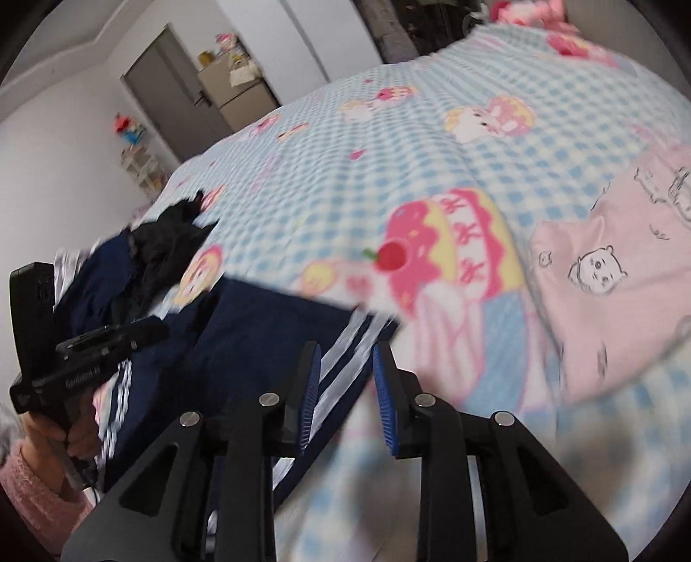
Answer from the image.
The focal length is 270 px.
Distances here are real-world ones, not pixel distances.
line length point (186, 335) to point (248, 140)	90.7 centimeters.
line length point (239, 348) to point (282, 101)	196.3 centimeters.
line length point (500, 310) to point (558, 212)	12.0 centimeters.
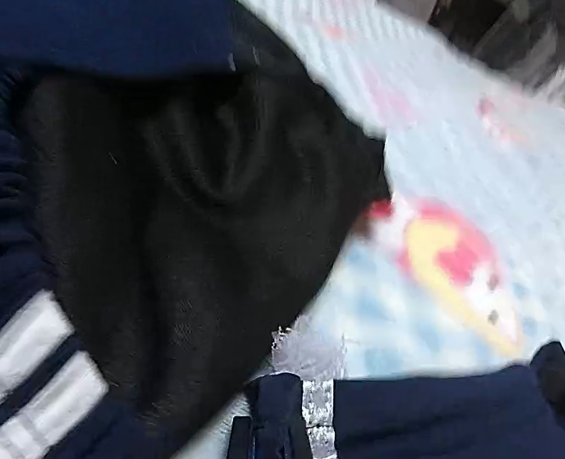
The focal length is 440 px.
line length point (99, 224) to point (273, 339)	5.8 centimeters.
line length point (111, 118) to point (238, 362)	7.6 centimeters.
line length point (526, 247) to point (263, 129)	25.2 centimeters.
